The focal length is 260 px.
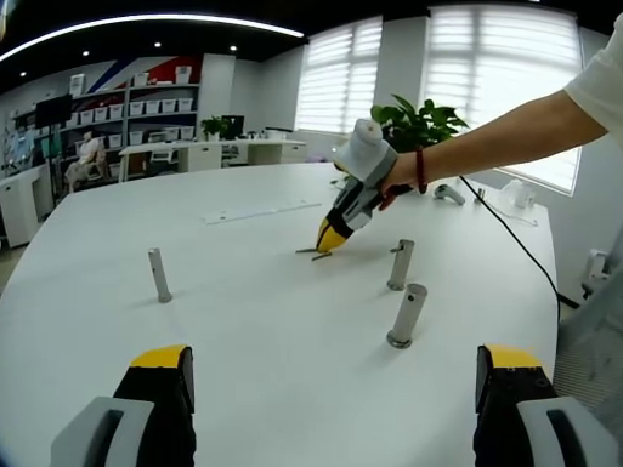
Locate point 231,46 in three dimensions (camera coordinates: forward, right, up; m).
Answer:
(4.046, -1.715, 3.799)

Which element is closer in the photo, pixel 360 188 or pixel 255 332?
pixel 255 332

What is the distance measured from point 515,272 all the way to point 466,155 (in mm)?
277

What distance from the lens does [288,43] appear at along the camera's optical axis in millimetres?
3939

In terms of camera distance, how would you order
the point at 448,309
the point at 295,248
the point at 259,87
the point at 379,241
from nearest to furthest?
the point at 448,309, the point at 295,248, the point at 379,241, the point at 259,87

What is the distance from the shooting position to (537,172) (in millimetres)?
1565

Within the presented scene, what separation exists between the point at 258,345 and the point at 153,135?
4.973m

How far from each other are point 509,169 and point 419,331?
7.733 ft

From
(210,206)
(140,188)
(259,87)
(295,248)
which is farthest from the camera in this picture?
(259,87)

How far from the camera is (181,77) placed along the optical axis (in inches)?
149.54

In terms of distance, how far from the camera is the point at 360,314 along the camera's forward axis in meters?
0.269

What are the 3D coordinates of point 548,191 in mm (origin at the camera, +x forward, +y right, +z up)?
(1486, 2021, 384)

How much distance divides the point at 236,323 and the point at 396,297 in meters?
0.192

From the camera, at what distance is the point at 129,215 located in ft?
1.584

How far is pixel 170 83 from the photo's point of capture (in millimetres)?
3706

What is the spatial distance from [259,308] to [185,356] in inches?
7.11

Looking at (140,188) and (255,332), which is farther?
(140,188)

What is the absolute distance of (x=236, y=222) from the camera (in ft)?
1.600

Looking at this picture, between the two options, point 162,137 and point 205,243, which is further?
point 162,137

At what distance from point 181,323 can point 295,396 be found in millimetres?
138

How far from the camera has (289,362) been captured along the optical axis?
20.3cm

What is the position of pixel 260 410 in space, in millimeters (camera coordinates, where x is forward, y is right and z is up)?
(155, -40, -130)

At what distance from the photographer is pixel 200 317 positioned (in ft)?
0.792
